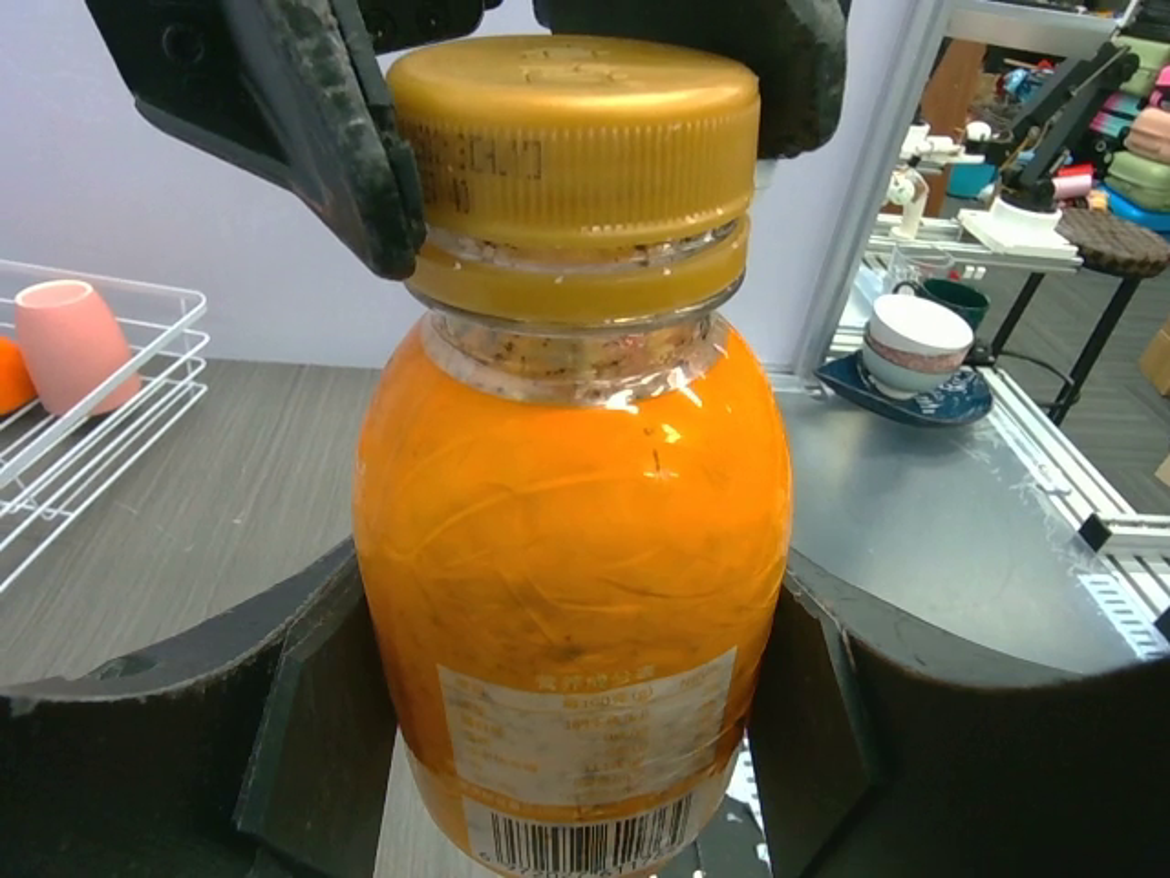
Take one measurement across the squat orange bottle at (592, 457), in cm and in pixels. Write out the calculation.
Physical span ≈ 5.7 cm
Edges: (359, 457), (787, 457)
Span in pixels = 787 − 359 = 428 px
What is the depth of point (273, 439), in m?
0.694
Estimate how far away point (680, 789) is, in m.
0.109
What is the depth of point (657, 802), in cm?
10.7
